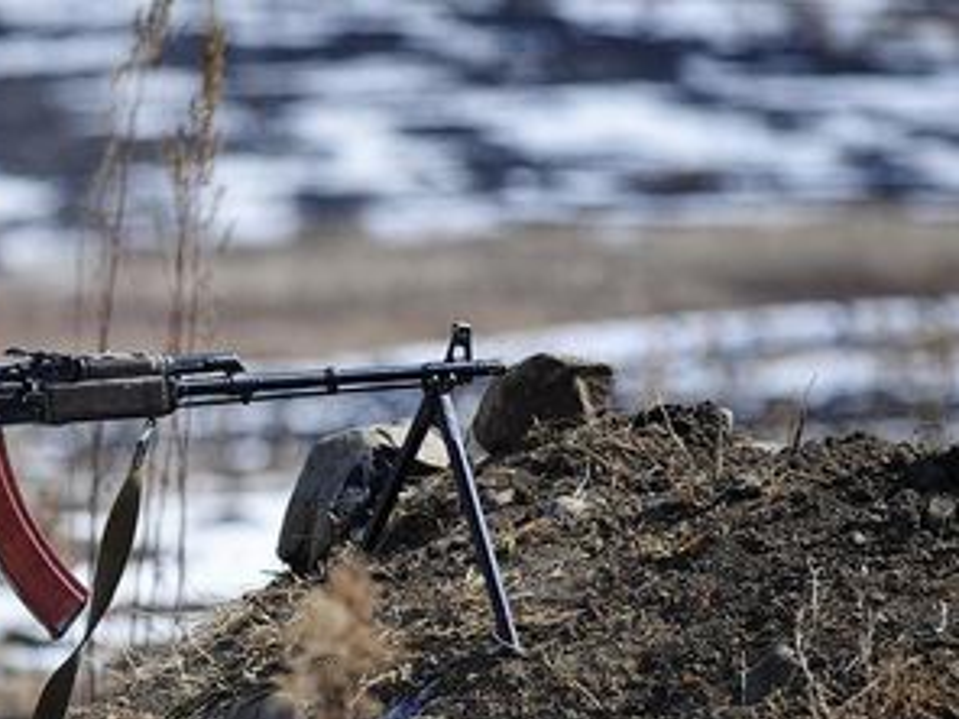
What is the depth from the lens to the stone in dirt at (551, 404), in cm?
1248.4
